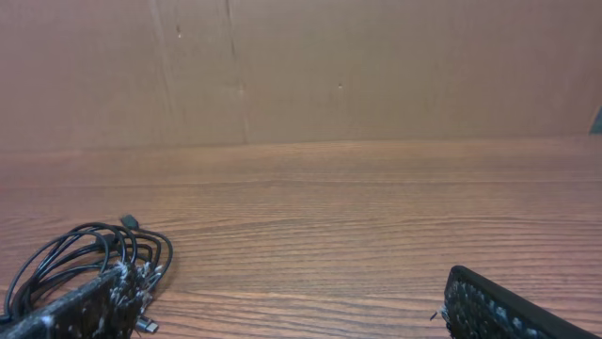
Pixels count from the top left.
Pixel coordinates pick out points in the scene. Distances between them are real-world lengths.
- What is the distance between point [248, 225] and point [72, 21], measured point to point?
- 53.2 centimeters
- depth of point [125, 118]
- 65.0 centimeters
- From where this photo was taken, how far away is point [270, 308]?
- 29.0 centimeters
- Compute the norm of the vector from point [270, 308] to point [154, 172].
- 38.0 centimeters
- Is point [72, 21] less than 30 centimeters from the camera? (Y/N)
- N
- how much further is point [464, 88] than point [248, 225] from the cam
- 15.9 centimeters
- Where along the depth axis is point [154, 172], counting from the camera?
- 56.0 centimeters
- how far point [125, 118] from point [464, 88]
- 68.5 centimeters
